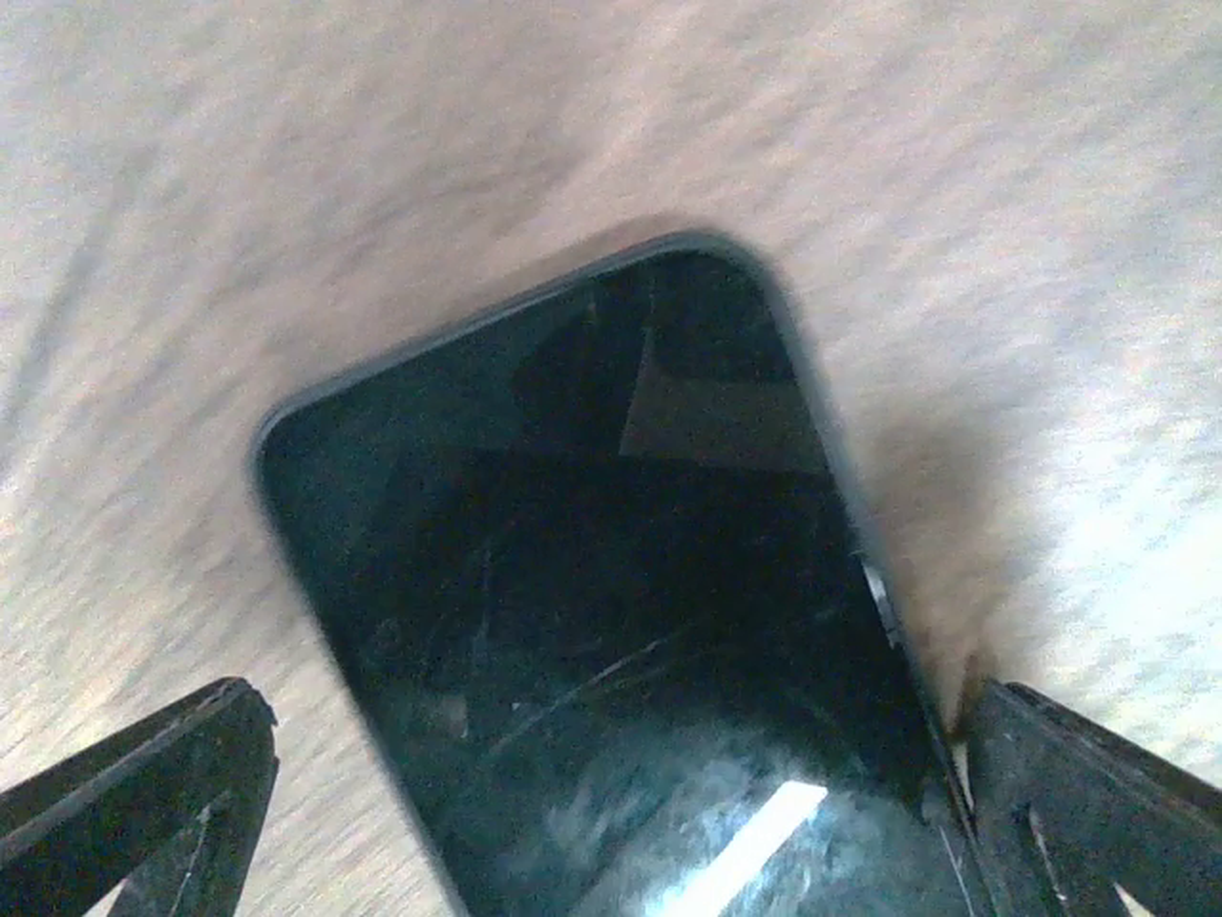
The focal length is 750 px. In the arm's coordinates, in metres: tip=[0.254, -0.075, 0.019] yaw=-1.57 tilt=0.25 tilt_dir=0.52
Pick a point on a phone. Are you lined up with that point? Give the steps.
Phone: pixel (569, 524)
Where the gripper would land: (624, 705)
Offset right in the picture ~ -0.008 m
Offset up in the picture ~ 0.025 m
Picture right, in the arm's axes = (cos(yaw), sin(yaw)) = (cos(-1.57), sin(-1.57)) = (0.001, -1.000)
Picture up, in the arm's axes = (-sin(yaw), cos(yaw)) = (1.000, 0.001)
Move = offset right * picture right + offset up * picture up = -0.008 * (0.001, -1.000) + 0.025 * (1.000, 0.001) = (0.025, 0.008) m
Goal = tip + move = (0.254, -0.075) + (0.025, 0.008) = (0.279, -0.067) m
Length of the move = sqrt(0.025**2 + 0.008**2) = 0.026 m
Lined up (within 0.02 m)? 0.026 >= 0.02, so no
